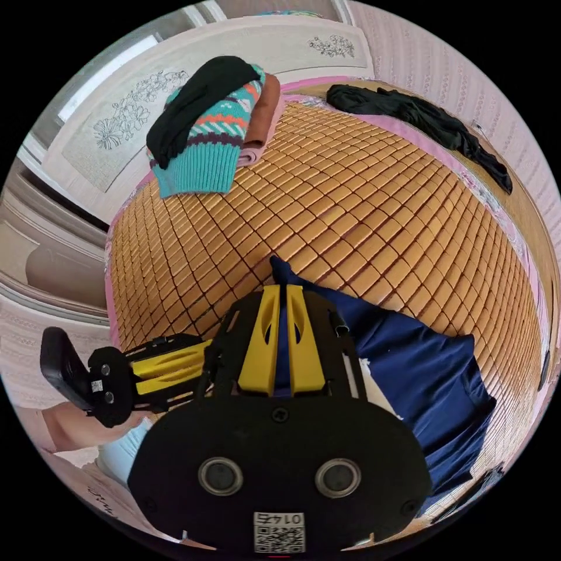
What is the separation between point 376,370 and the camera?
0.14 meters

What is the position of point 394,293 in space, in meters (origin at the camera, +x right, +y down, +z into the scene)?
(0.128, 0.008, 0.158)

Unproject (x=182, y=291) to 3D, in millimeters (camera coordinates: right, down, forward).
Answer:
(-146, 8, 219)

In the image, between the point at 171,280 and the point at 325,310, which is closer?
the point at 325,310

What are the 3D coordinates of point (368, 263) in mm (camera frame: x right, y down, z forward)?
(101, -26, 172)

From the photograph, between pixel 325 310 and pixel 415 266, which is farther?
pixel 415 266

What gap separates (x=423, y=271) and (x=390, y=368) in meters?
0.12

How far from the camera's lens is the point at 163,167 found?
22.3 cm

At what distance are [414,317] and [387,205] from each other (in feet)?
0.49

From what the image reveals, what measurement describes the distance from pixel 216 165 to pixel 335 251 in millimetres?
234

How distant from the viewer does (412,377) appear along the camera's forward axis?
124mm

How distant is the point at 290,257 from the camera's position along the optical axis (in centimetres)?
19.5

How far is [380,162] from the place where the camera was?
20.4 centimetres

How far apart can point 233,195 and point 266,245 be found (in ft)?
0.41

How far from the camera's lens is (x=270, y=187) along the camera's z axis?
0.761 feet

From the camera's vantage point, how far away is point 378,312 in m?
0.15

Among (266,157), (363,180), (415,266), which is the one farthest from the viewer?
(266,157)

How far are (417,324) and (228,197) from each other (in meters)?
0.32

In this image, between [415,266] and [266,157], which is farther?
[266,157]

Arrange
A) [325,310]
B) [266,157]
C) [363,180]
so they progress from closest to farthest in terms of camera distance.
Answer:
1. [325,310]
2. [363,180]
3. [266,157]

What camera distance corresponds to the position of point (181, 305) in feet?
0.70

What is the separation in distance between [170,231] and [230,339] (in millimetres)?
294

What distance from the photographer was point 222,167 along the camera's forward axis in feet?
0.72
